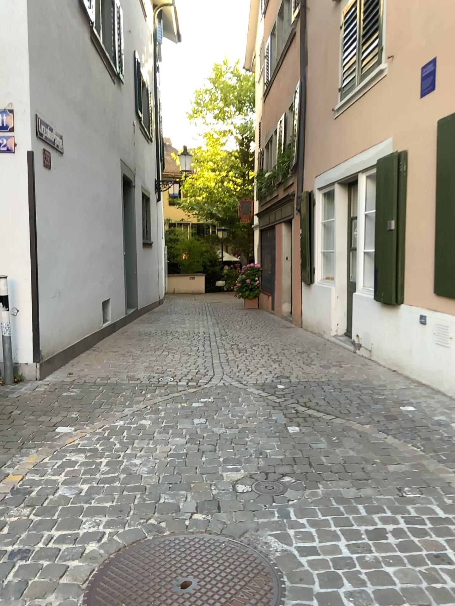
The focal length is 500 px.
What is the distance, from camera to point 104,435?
3.38 meters

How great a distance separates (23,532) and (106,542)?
0.38 meters

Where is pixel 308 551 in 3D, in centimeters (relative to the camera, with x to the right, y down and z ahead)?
(33, 104, 205)

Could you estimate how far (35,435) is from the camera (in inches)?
133

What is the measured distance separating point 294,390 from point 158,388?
124 centimetres

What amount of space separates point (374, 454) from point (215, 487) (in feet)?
3.41

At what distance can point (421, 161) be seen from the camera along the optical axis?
465cm

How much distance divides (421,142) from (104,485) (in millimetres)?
3991

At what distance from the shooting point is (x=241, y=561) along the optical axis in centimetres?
200

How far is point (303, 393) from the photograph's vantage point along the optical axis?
14.6 ft

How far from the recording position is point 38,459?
3.00 meters

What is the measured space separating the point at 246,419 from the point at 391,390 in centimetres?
148

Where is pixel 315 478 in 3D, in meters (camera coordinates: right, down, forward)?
(0.48, 0.99, 2.74)

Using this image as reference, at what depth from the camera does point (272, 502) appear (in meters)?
2.47

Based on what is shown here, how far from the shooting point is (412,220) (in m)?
4.84

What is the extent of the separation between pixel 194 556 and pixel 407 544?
881 mm

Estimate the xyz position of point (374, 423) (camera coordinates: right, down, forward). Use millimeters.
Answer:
(1056, 910, 3600)

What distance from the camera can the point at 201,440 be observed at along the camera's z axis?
331cm
